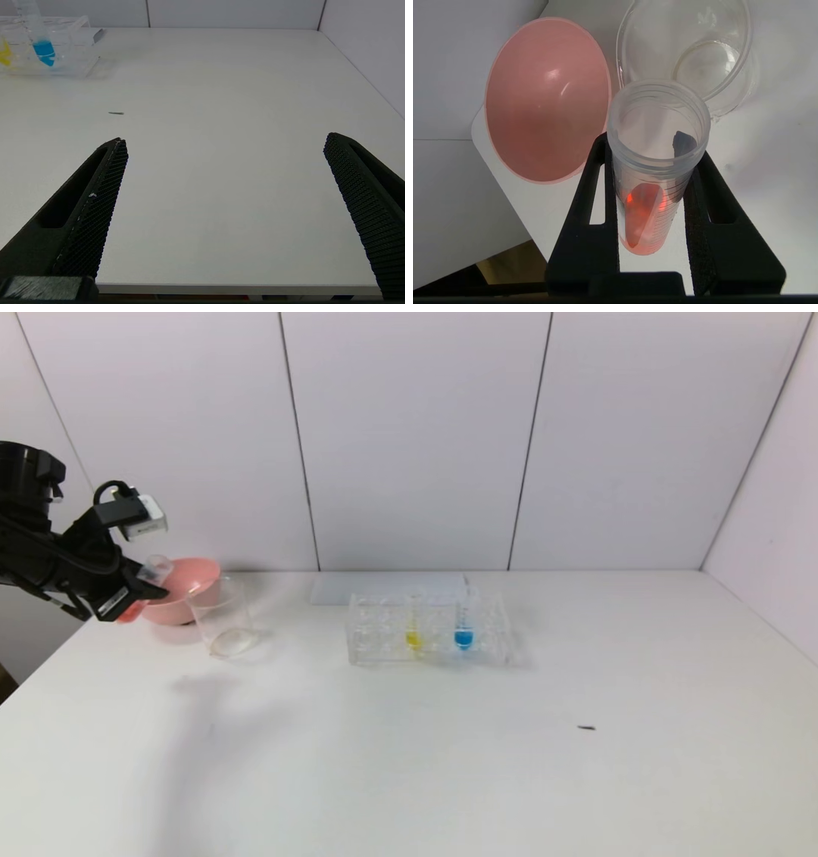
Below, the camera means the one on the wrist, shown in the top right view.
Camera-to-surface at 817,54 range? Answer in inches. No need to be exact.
around 8 inches
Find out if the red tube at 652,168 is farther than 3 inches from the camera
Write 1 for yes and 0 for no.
1
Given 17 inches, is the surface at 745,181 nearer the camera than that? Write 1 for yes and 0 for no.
1
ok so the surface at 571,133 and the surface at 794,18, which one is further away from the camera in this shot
the surface at 571,133
